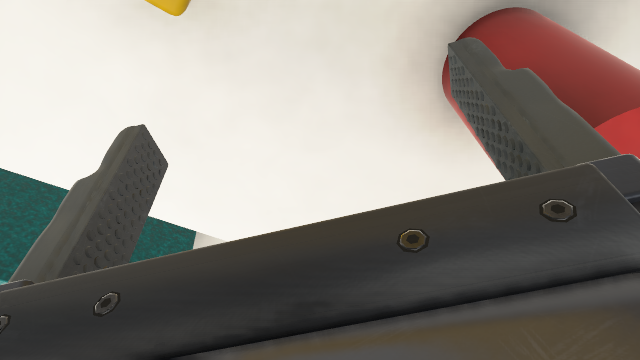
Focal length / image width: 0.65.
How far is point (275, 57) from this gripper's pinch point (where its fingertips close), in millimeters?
63

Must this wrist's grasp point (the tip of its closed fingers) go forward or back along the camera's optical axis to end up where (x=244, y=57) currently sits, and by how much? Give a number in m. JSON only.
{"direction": "forward", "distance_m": 0.051}

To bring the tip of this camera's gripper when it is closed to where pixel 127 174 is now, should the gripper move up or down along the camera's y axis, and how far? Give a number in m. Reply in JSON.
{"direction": "down", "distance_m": 0.024}

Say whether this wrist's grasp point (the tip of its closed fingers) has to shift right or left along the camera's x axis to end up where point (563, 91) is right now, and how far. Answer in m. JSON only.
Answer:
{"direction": "right", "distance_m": 0.090}

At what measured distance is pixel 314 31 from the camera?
19.9 centimetres

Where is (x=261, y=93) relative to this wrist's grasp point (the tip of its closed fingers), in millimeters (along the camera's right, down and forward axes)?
(-22, -19, 63)

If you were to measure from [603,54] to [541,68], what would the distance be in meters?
0.022

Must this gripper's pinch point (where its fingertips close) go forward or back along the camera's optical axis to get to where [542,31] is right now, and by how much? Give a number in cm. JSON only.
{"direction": "forward", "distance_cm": 1.9}

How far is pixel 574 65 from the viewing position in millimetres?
147

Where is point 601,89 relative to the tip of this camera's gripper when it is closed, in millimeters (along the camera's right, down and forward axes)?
(98, -2, -21)

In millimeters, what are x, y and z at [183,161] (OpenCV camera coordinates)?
(-77, -10, 237)

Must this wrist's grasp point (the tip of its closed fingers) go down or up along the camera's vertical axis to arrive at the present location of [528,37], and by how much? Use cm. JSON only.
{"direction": "up", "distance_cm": 3.2}

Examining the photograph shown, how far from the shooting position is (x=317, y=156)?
0.796ft

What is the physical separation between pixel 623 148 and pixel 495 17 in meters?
0.094

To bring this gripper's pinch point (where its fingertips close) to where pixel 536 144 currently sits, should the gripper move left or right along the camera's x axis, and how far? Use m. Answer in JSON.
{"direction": "right", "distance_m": 0.056}

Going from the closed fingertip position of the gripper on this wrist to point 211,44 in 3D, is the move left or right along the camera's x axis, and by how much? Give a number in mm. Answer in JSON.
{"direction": "left", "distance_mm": 43}

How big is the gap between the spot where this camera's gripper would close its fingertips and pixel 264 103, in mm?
71

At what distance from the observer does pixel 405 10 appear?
197 mm

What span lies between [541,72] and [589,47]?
0.023 metres

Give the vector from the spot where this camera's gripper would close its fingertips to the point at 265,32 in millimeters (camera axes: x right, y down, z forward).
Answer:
(-17, -44, 44)
